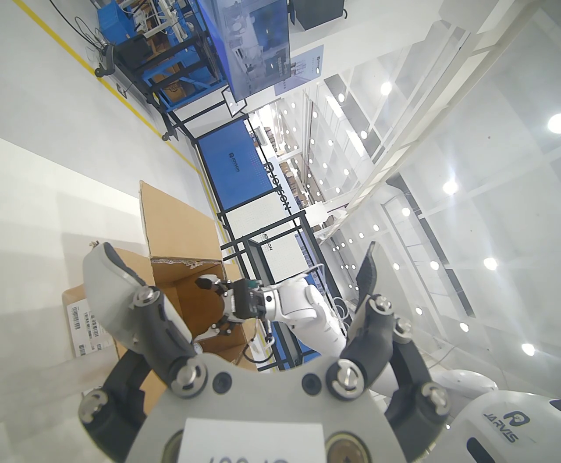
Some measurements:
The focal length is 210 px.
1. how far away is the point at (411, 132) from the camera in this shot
4.14 metres
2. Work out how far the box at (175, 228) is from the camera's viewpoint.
0.38 metres
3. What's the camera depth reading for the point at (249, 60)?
2.26 metres
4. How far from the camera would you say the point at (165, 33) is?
2.29 metres
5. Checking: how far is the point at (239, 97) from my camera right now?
2.66 metres
